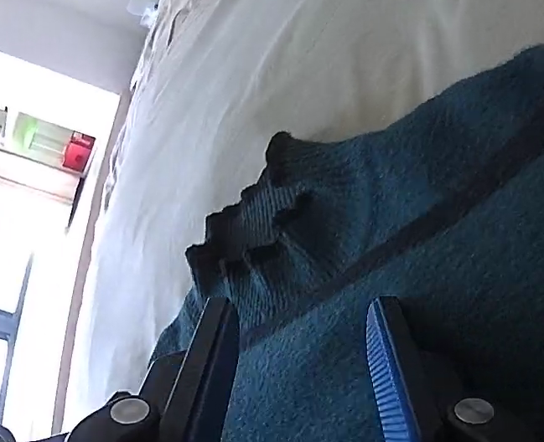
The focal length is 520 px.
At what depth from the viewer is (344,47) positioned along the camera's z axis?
0.256 metres

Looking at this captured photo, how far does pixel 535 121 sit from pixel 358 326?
80 millimetres

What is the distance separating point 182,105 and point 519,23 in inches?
18.88

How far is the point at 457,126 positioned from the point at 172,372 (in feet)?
0.351

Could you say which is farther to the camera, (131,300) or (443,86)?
(131,300)

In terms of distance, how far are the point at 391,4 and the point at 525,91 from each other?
11.6 centimetres

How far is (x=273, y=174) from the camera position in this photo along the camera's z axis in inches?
9.87

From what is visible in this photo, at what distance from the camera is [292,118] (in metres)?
0.290

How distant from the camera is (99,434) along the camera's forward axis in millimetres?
77

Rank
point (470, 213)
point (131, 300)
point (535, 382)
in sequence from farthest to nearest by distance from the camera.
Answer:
point (131, 300), point (470, 213), point (535, 382)

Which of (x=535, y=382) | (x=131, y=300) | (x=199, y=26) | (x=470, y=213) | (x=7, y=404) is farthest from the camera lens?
(x=7, y=404)

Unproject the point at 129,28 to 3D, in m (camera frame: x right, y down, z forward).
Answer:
(-0.710, -0.924, 2.369)

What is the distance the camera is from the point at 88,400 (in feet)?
2.063

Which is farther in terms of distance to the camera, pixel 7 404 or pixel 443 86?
pixel 7 404

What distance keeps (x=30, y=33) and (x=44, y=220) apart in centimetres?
111.4

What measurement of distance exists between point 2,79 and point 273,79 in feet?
7.612

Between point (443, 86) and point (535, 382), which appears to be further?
point (443, 86)

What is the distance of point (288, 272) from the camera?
0.216 m

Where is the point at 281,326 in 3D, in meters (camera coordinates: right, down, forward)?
(0.003, 0.042, 0.204)

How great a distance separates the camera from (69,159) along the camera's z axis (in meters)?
2.788

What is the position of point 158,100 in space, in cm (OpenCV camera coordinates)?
(-17.4, -18.0, 76.2)

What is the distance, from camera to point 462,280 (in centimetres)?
12.7

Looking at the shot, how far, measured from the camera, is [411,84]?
194mm
